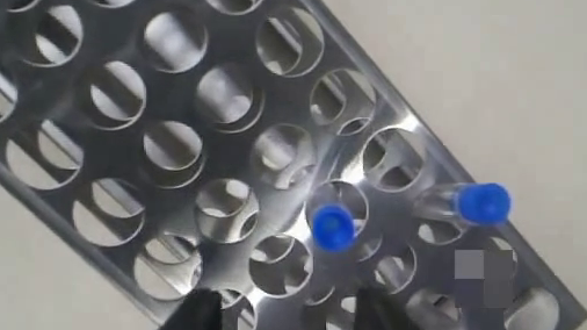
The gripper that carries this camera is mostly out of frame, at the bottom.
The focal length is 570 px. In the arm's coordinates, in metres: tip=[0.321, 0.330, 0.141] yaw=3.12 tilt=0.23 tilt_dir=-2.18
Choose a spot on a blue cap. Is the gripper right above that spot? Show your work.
Blue cap: pixel (484, 203)
Where the gripper would land: (260, 235)
Error right in the image: about 0.059 m
Error up in the image: about 0.018 m
Image right, in the arm's axes = (cos(yaw), sin(yaw)) = (cos(3.12), sin(3.12)) = (-1.000, 0.022)
Image up, in the arm's axes = (-sin(yaw), cos(yaw)) = (-0.022, -1.000)
Move = error right * image right + error up * image up = 0.059 * (-1.000, 0.022) + 0.018 * (-0.022, -1.000) = (-0.059, -0.017) m
Target = tip + move = (0.321, 0.330) + (-0.059, -0.017) = (0.262, 0.313) m
Length of the move = sqrt((-0.059)^2 + (-0.017)^2) = 0.061 m
Lined up (within 0.02 m)? 0.061 >= 0.02, so no
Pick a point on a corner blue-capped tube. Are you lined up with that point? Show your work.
Corner blue-capped tube: pixel (461, 203)
Where the gripper would land: (260, 235)
Error right in the image: about 0.056 m
Error up in the image: about 0.016 m
Image right, in the arm's axes = (cos(yaw), sin(yaw)) = (cos(3.12), sin(3.12)) = (-1.000, 0.022)
Image up, in the arm's axes = (-sin(yaw), cos(yaw)) = (-0.022, -1.000)
Move = error right * image right + error up * image up = 0.056 * (-1.000, 0.022) + 0.016 * (-0.022, -1.000) = (-0.056, -0.015) m
Target = tip + move = (0.321, 0.330) + (-0.056, -0.015) = (0.265, 0.315) m
Length of the move = sqrt((-0.056)^2 + (-0.015)^2) = 0.058 m
Lined up (within 0.02 m)? 0.058 >= 0.02, so no
